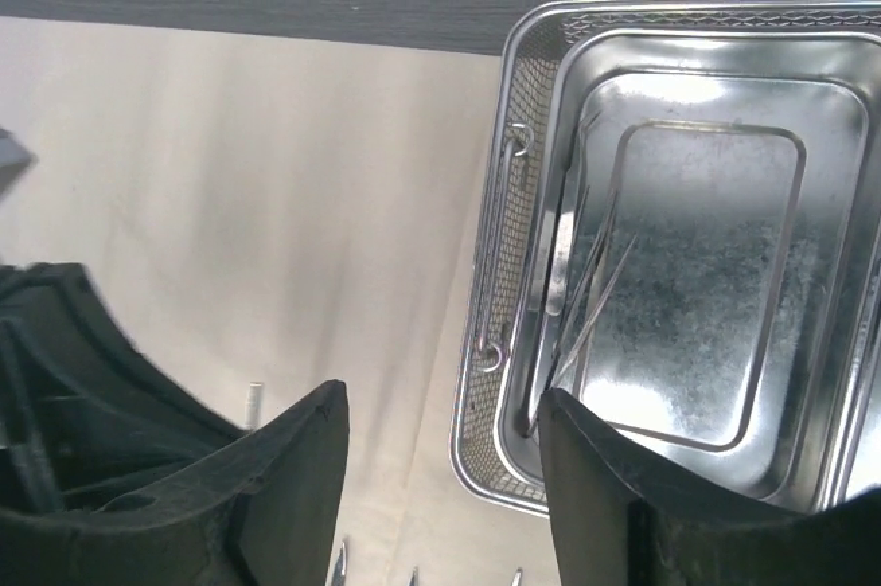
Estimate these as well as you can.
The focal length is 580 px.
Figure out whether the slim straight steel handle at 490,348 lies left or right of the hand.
Right.
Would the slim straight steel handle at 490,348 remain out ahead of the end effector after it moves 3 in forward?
Yes.
